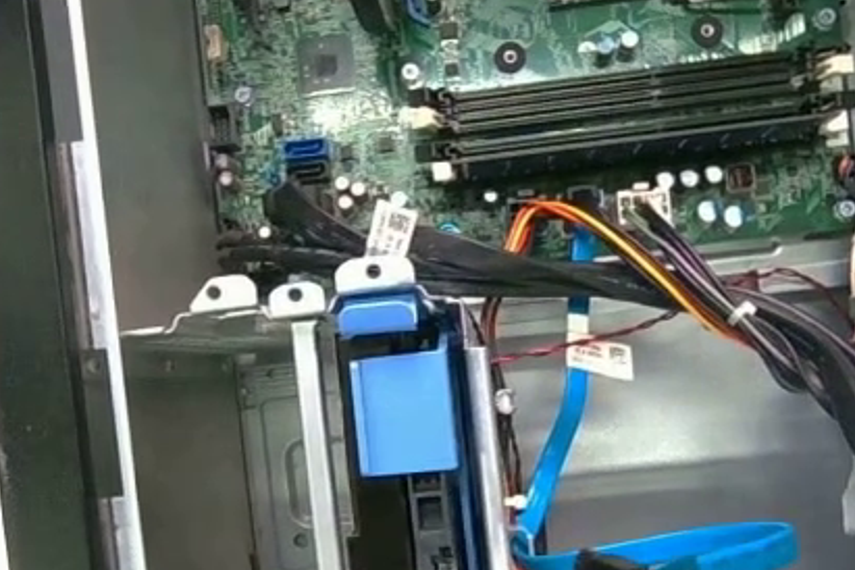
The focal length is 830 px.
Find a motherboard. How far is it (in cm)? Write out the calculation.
Pixel: (456, 48)
Edges: (206, 58), (847, 58)
Span in the image = 847 − 206 = 641 px
Actual span ≈ 23.8 cm
Depth = focal length × actual span / span in the image = 830 × 23.8 / 641 = 30.8 cm
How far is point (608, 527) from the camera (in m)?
0.337
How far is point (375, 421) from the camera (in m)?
0.182
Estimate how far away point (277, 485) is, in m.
0.343
